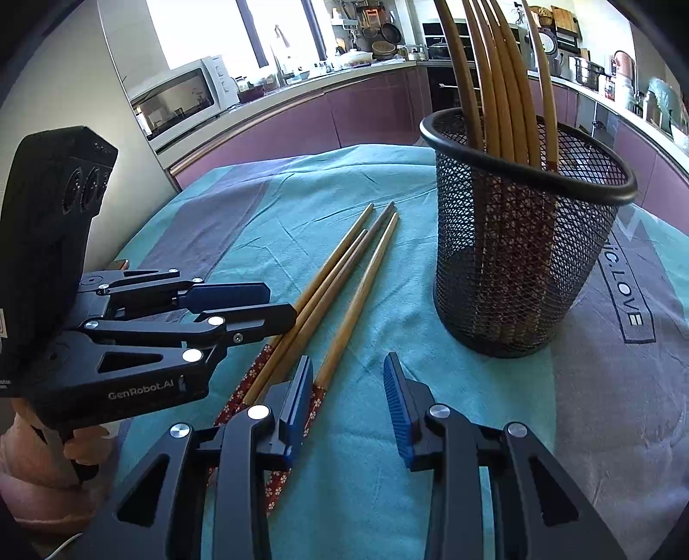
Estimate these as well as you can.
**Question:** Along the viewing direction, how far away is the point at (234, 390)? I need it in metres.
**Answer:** It's about 0.129m away.

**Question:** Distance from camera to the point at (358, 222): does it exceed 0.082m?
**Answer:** yes

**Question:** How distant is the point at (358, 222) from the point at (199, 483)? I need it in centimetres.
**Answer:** I'd say 18.5cm.

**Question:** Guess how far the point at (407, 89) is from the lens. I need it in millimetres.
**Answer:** 1508mm.

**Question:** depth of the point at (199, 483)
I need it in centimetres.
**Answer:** Somewhere near 5.5cm.

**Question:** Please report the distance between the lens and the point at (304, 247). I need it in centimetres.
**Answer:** Depth: 19.8cm.

